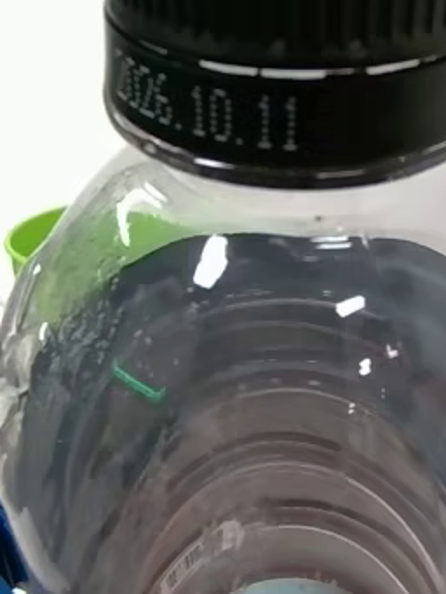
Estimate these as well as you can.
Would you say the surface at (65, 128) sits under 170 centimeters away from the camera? yes
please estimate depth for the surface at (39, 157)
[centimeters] 75.7 centimeters
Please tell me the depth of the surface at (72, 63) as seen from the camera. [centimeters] 65.6 centimeters
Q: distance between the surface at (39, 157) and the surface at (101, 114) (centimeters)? 14.3 centimeters
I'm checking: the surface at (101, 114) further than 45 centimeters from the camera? yes
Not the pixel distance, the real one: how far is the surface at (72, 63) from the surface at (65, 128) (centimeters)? 7.1 centimeters
